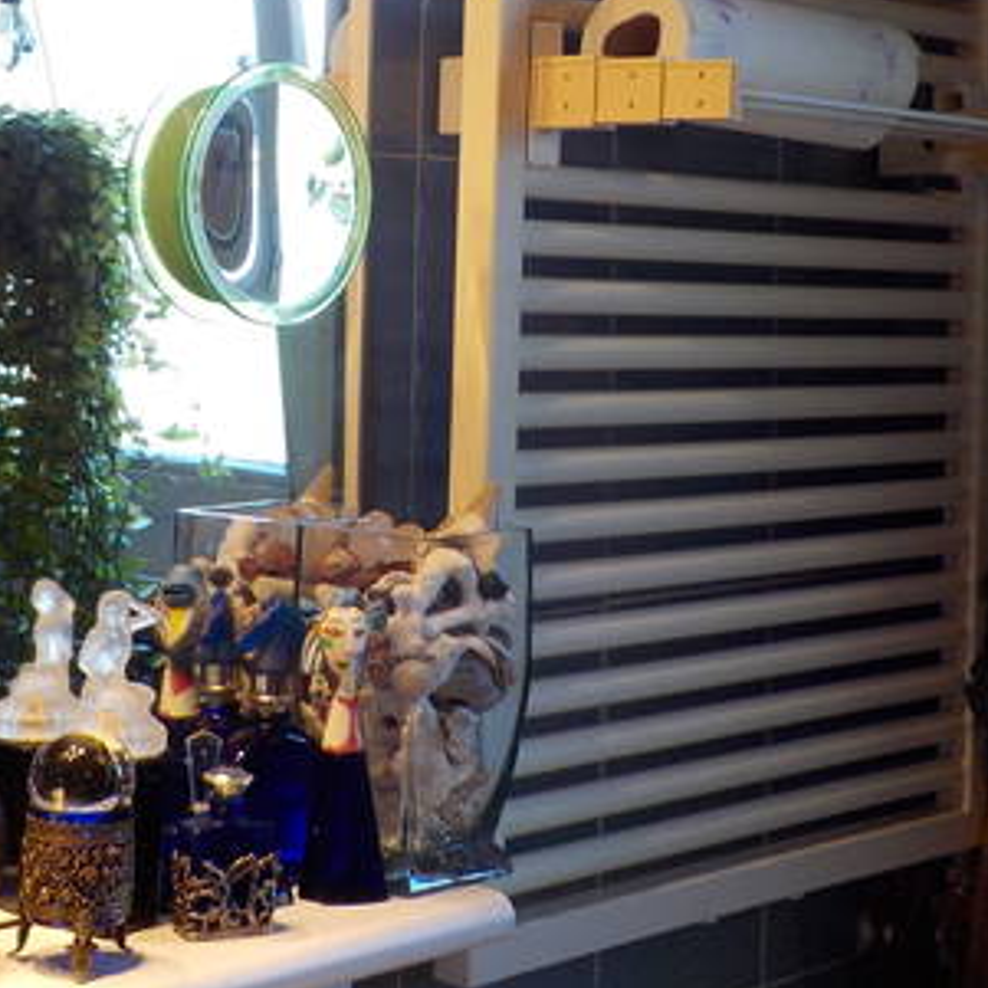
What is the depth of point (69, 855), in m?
1.049
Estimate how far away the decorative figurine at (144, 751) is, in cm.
117.0
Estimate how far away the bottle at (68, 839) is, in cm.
107.7
